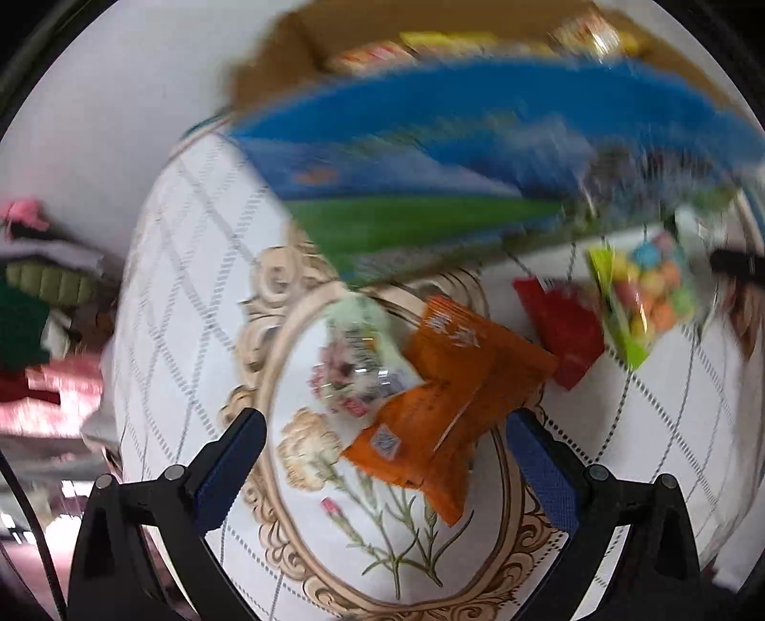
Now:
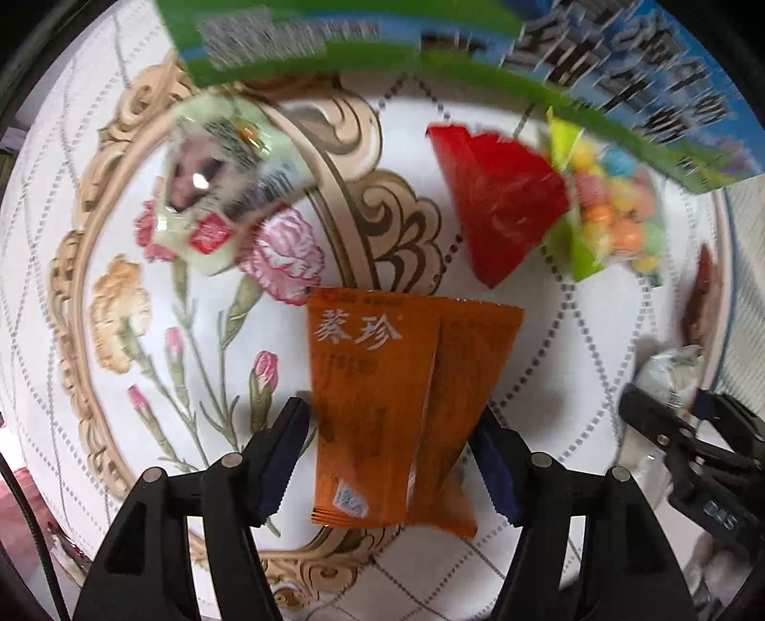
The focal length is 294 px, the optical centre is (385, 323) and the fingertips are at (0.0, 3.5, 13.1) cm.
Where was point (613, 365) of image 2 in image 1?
[673, 407]
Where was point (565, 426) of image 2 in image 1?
[641, 468]
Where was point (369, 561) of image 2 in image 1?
[508, 597]
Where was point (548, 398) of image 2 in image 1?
[627, 448]
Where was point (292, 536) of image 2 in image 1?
[452, 584]
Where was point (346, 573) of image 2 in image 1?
[488, 611]
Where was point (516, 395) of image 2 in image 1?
[601, 457]
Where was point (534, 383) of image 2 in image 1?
[613, 444]
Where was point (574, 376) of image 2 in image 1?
[643, 427]
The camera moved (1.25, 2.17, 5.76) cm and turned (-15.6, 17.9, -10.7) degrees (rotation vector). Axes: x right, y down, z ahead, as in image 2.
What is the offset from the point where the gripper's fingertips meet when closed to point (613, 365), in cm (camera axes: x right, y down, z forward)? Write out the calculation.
Same point in image 1: (673, 407)
Lens distortion: too large to triangulate
Depth ≈ 11.2 cm
Right of the camera ≈ 11.3 cm
Down from the camera ≈ 2.1 cm
Offset = (right, down, depth) - fingertips = (11.3, 2.1, 11.2) - (0.0, 3.5, 13.1) = (11.3, -1.4, -1.9) cm
Between the fingers? no
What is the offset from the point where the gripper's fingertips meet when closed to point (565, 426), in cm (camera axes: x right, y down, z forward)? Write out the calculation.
Same point in image 1: (641, 468)
Lens distortion: too large to triangulate
Depth ≈ 11.6 cm
Right of the camera ≈ 8.7 cm
Down from the camera ≈ 4.9 cm
Offset = (right, down, depth) - fingertips = (8.7, 4.9, 11.6) - (0.0, 3.5, 13.1) = (8.7, 1.4, -1.5) cm
Between the fingers? no
